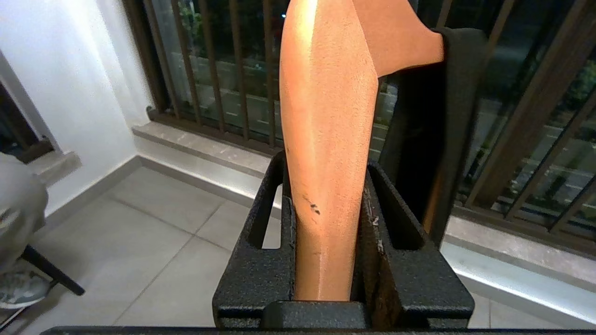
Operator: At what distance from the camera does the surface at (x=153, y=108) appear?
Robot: 148.5 centimetres
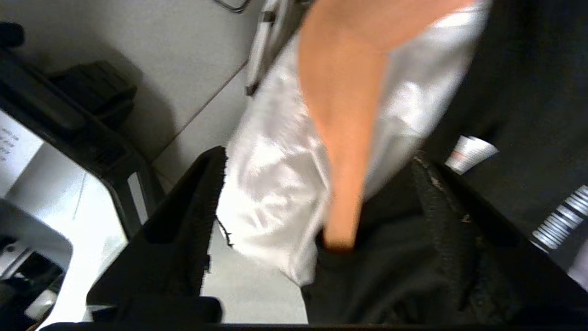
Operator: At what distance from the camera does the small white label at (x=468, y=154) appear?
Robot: 16.9 centimetres
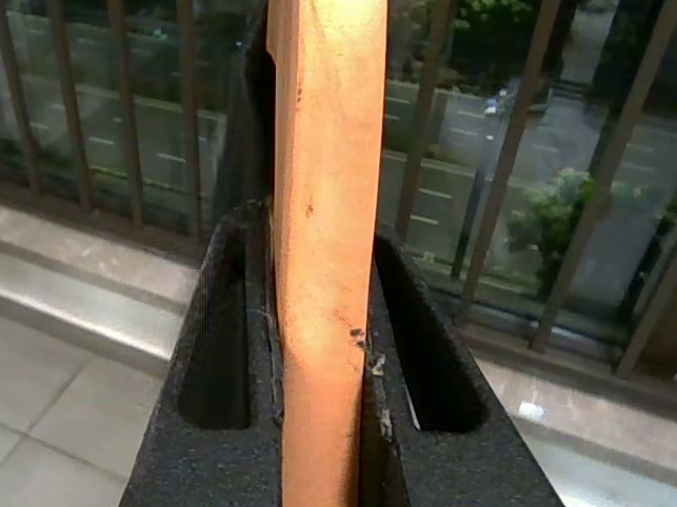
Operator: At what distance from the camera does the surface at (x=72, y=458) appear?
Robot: 129.3 centimetres
